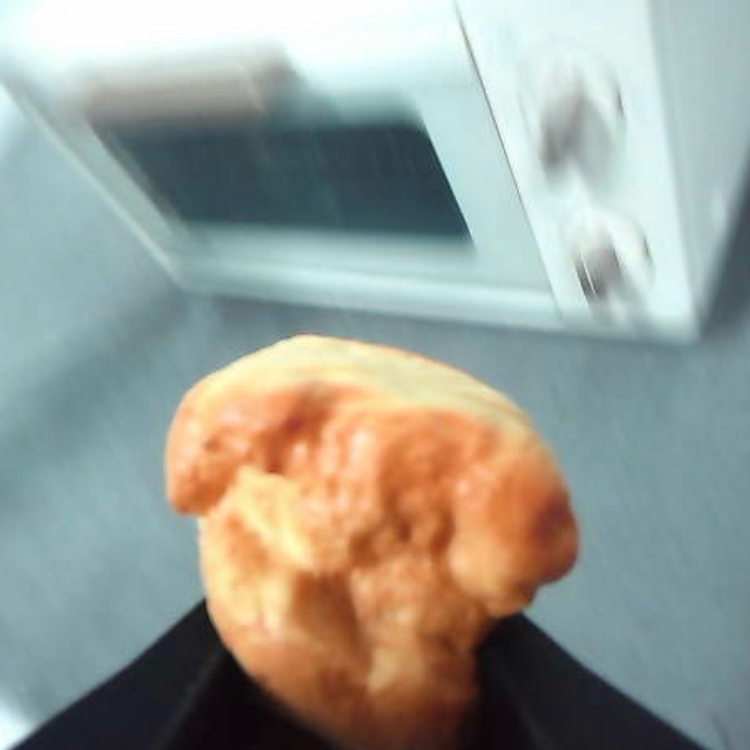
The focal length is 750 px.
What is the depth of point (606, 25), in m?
0.239
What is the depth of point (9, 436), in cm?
57.9
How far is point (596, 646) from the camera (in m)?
0.321
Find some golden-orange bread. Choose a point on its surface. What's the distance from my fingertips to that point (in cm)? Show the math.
Where the fingertips would meet: pixel (355, 576), depth ≈ 12.3 cm
Golden-orange bread: pixel (371, 523), depth ≈ 8.1 cm
Ahead = object depth - fingertip depth = 8.1 - 12.3 = -4.2 cm
Right of the fingertips ≈ 0.1 cm
Down from the fingertips ≈ -1.6 cm
Straight-line distance = √(ahead² + right² + down²) = √((-4.2)² + 0.1² + (-1.6)²) = 4.5 cm
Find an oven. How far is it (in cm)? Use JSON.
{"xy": [471, 150], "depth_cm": 31.3}
